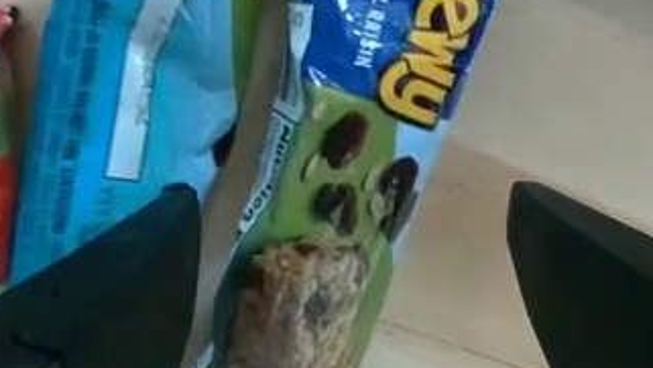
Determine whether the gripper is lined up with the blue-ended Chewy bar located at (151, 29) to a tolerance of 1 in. no
